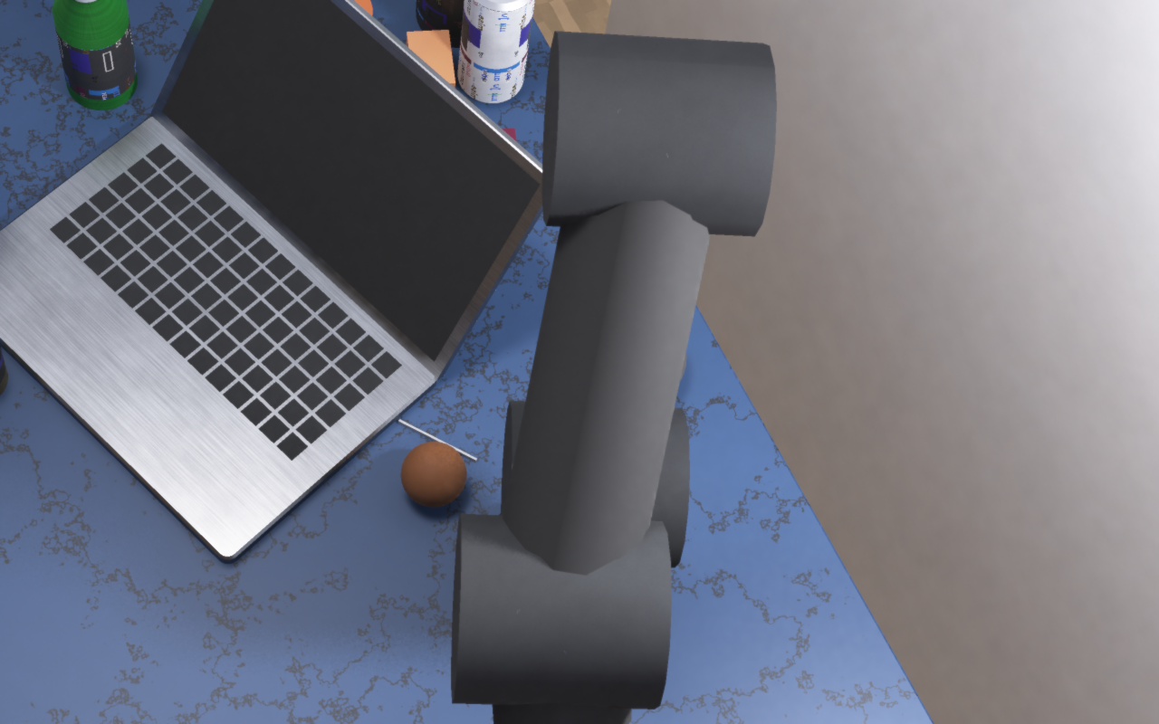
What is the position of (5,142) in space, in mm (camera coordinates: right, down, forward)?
(-442, -169, 1681)

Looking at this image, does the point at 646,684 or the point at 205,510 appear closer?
the point at 646,684

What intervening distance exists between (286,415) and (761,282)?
83.2 centimetres

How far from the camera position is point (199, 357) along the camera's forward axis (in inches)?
63.10

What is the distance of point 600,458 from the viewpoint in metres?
1.129

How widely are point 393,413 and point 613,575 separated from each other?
490 mm

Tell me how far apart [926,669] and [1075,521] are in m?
0.469

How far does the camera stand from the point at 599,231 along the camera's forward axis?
1.116 meters

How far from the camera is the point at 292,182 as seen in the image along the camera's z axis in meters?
1.635

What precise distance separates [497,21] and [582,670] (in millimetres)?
651

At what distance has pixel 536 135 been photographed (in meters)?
1.732

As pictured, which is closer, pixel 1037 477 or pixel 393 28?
pixel 393 28

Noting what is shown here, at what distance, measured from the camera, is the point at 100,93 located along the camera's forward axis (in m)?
1.681

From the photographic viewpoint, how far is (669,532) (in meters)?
1.349

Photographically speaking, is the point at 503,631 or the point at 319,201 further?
the point at 319,201

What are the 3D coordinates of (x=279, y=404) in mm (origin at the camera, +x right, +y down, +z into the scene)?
(-219, 31, 1592)

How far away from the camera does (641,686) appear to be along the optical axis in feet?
3.763
